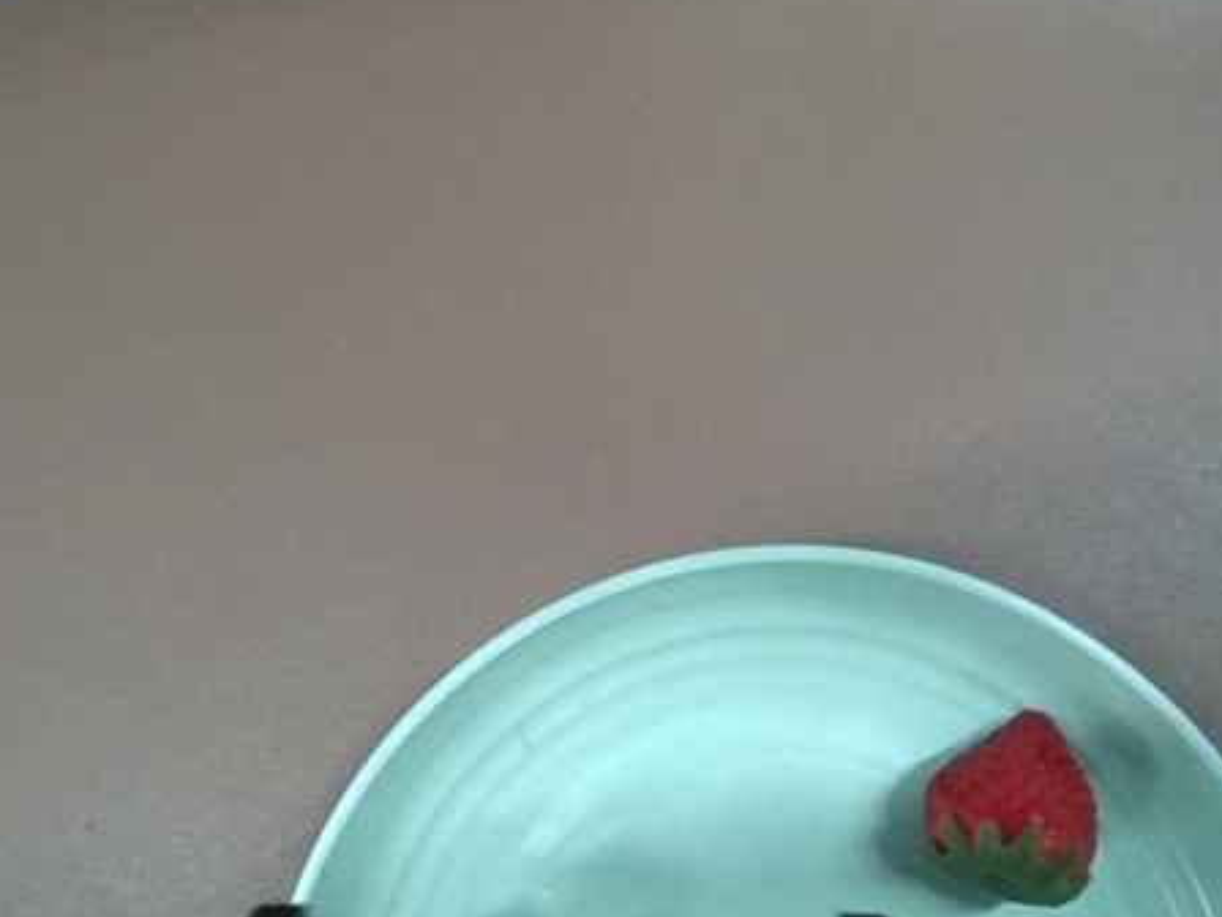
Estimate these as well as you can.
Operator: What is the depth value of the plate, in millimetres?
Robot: 218
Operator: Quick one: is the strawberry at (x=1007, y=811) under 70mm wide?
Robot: yes
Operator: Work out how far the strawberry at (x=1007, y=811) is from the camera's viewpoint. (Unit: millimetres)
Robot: 193
